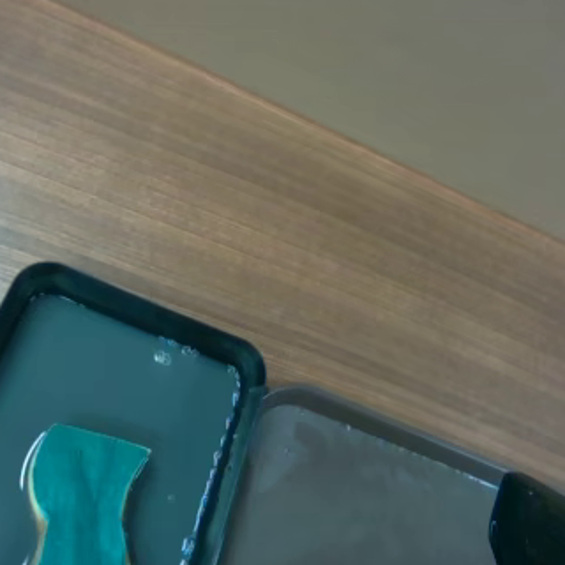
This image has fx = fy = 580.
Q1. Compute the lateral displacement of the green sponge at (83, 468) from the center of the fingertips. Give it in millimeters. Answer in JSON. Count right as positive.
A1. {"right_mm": -78}

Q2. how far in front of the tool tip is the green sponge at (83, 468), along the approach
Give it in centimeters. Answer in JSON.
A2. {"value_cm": 20.9}

